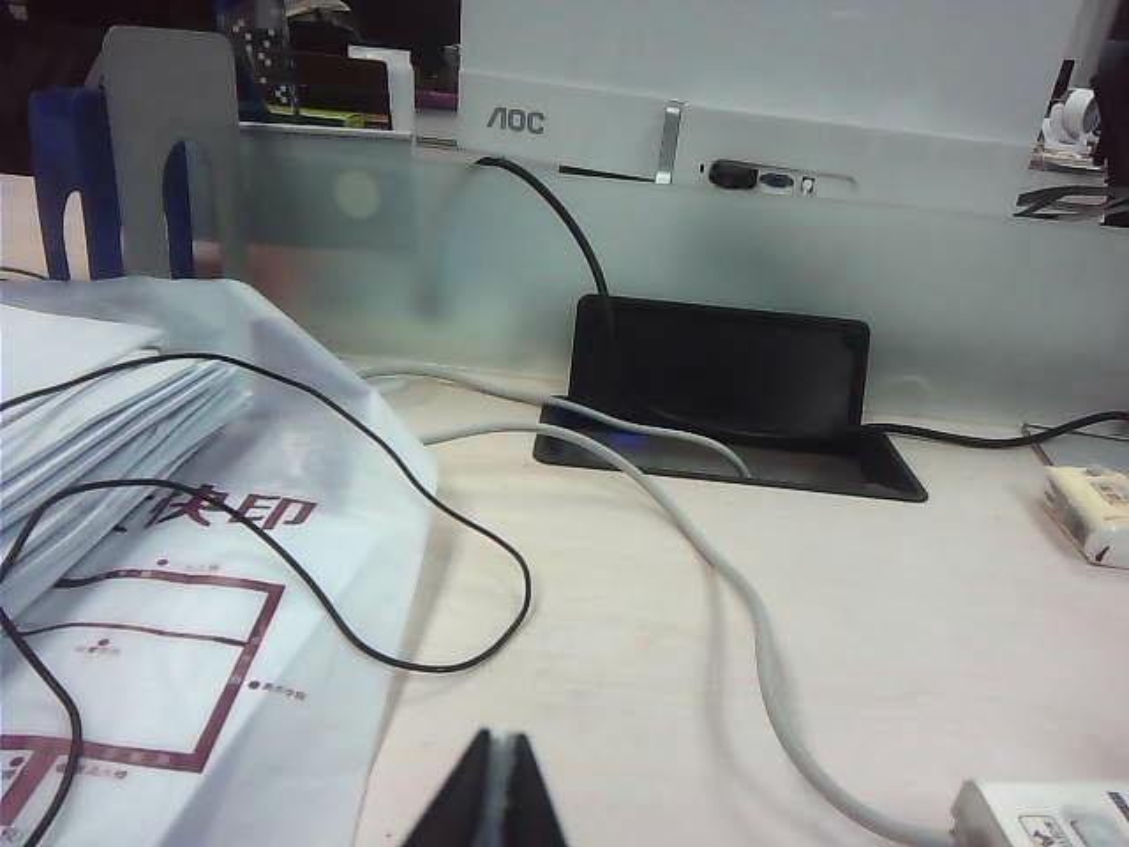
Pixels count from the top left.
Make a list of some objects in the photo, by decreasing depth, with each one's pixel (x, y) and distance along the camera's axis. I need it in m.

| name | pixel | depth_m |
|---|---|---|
| white AOC monitor | [916, 103] | 0.693 |
| small yellowed white box | [1091, 505] | 0.485 |
| stack of white paper | [145, 420] | 0.369 |
| white cable | [770, 674] | 0.360 |
| white plastic bag | [217, 701] | 0.289 |

